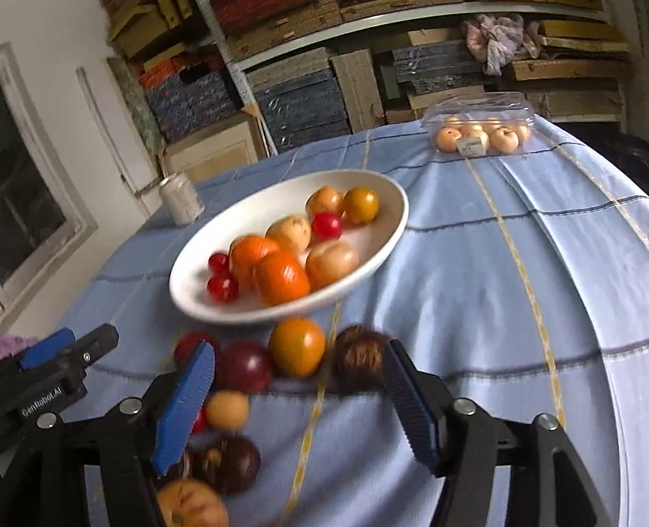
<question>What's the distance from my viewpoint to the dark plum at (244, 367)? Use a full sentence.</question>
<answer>The z-distance from the camera to the dark plum at (244, 367) is 185 mm.</answer>
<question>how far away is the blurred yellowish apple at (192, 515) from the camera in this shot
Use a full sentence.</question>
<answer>The scene depth at the blurred yellowish apple at (192, 515) is 107 mm.</answer>
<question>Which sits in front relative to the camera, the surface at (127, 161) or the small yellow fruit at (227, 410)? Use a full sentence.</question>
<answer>Of the small yellow fruit at (227, 410) and the surface at (127, 161), the one nearer the lens is the small yellow fruit at (227, 410).</answer>
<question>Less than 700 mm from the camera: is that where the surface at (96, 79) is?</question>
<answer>no</answer>
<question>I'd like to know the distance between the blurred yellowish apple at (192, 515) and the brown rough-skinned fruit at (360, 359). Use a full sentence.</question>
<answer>Measured point to point, the blurred yellowish apple at (192, 515) and the brown rough-skinned fruit at (360, 359) are 133 mm apart.</answer>
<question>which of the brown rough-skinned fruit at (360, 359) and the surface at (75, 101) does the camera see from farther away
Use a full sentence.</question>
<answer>Looking at the brown rough-skinned fruit at (360, 359) and the surface at (75, 101), the one further back is the surface at (75, 101).</answer>
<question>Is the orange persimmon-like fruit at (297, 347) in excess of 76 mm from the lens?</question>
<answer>yes</answer>
